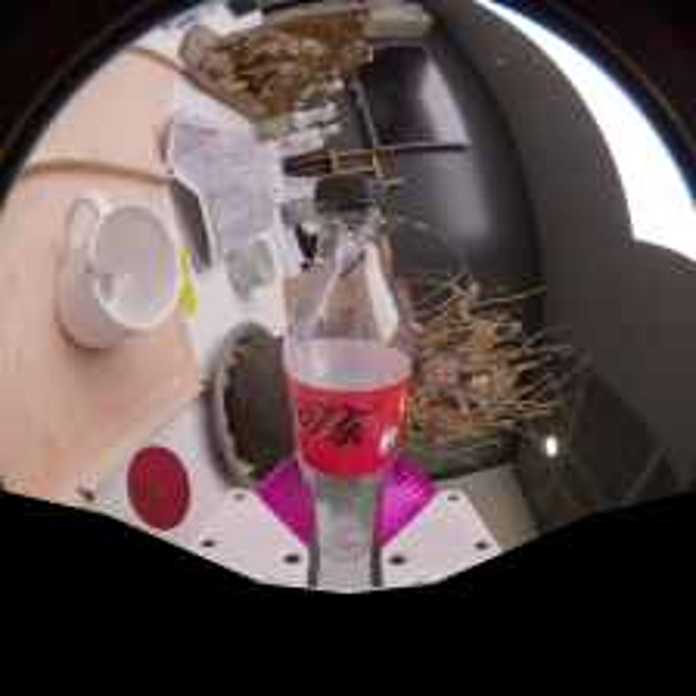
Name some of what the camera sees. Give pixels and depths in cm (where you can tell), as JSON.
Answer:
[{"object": "pale wooden table", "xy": [63, 389]}, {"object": "white cup", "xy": [119, 274]}, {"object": "round red disc", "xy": [160, 483], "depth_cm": 18.8}, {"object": "clear plastic bottle", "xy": [346, 368]}]

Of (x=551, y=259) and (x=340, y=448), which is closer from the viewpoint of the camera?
(x=340, y=448)

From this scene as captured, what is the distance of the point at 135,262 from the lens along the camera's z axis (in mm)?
164

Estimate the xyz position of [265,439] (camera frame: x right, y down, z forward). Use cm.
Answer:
(-10.3, 11.4, 30.9)

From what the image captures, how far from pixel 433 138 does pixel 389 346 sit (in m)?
2.517

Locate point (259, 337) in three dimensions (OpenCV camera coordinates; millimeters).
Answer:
(-143, -15, 416)

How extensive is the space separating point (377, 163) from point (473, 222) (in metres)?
0.986

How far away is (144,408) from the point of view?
0.196 metres

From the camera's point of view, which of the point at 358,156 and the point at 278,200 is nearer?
the point at 278,200

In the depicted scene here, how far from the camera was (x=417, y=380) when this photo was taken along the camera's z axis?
0.358m

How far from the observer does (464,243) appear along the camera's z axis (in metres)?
2.138

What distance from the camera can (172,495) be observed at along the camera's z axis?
19.8 cm

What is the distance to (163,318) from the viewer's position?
5.85 inches

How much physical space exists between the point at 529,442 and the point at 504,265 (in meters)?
2.352

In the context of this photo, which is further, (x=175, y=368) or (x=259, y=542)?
(x=175, y=368)

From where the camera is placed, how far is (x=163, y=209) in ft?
0.785

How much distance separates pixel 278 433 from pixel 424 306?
7.402 ft

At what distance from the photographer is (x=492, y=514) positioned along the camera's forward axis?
2696 mm
